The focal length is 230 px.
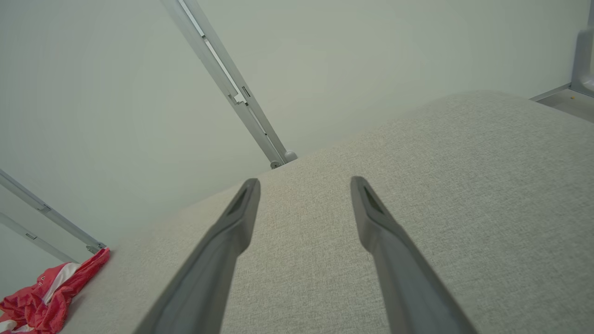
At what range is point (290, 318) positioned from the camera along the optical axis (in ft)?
0.740

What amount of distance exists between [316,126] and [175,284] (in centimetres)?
72.7

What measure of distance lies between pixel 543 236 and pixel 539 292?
49 millimetres

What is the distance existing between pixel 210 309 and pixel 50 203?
4.501 ft

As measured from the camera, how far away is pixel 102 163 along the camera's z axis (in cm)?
83.2

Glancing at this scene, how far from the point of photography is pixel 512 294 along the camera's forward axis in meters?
0.164

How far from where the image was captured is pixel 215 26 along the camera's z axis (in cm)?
60.8

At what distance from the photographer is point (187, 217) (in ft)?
1.634

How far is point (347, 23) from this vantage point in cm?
60.1

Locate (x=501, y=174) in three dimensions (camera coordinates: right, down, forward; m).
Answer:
(0.220, 0.009, 0.241)

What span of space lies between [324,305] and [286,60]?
61.7 centimetres

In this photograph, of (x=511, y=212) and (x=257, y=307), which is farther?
(x=257, y=307)

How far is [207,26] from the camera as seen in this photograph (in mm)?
607

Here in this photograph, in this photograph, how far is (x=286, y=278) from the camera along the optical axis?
261 millimetres

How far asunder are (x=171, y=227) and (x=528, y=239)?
570 mm

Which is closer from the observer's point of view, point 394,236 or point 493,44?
point 394,236

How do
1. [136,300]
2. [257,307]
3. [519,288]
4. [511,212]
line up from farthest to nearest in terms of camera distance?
1. [136,300]
2. [257,307]
3. [511,212]
4. [519,288]

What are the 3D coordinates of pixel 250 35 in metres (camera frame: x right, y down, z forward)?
(-0.125, -0.356, 0.620)

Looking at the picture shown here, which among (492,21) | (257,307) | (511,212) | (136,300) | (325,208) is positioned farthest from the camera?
(492,21)

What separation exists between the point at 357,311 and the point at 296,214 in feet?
0.509

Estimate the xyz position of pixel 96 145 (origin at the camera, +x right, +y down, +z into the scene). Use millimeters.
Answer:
(-710, -72, 793)

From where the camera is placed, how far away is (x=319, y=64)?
657 millimetres

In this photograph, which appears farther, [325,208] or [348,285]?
[325,208]
